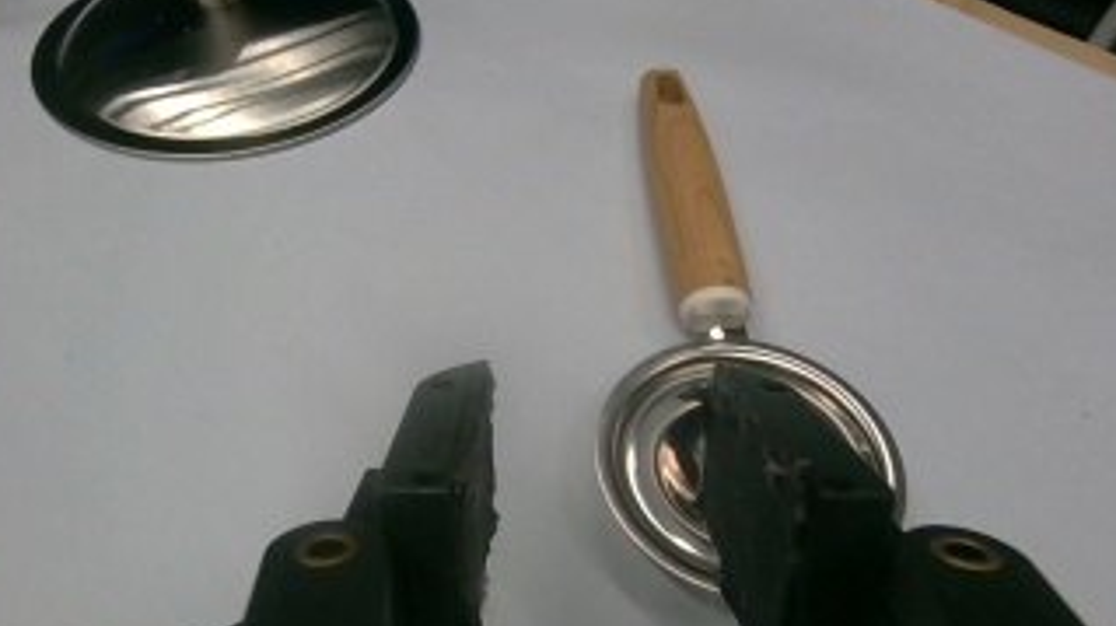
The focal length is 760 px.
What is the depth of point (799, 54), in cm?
30.6
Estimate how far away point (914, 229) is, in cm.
25.0
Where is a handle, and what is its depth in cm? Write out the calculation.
Pixel: (690, 208)
Endpoints: (654, 209), (726, 192)
Apparent span = √((726 - 654)² + (209 - 192)²) = 74 px
Actual span ≈ 2.2 cm
Distance from the camera = focal length · actual span / apparent span = 760 · 2.2 / 74 = 22.6 cm
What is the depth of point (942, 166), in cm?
26.8
